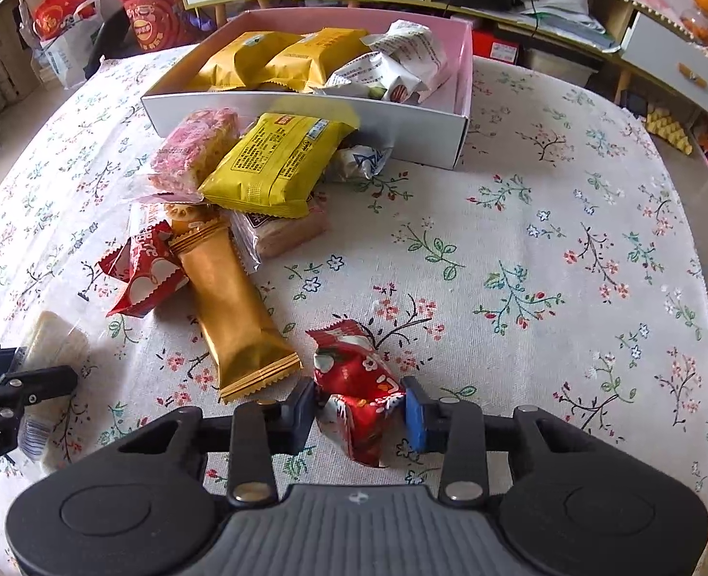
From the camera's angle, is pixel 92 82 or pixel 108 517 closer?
pixel 108 517

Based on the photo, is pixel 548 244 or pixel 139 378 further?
pixel 548 244

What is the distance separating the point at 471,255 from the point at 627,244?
0.431ft

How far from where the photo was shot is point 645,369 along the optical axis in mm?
162

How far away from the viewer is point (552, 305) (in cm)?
18.4

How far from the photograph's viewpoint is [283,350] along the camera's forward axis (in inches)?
6.66

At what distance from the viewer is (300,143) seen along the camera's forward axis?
18.4 cm

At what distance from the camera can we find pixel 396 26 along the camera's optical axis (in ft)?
0.856

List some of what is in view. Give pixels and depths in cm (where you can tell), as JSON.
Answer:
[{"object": "pink box", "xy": [462, 95]}, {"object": "small red snack packet", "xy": [354, 384], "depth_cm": 12.5}]

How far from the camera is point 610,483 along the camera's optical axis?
1.85 inches

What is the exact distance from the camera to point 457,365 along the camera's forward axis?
6.70 inches

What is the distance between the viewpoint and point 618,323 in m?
0.177

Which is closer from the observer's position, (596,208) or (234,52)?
(596,208)

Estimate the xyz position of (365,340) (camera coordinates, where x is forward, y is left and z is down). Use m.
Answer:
(0.141, -0.004, 0.021)

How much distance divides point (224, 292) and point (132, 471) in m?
0.130

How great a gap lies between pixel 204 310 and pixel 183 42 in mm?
1385

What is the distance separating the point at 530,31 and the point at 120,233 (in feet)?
3.357

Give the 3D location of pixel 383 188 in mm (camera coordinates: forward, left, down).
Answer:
(223, -19, -64)
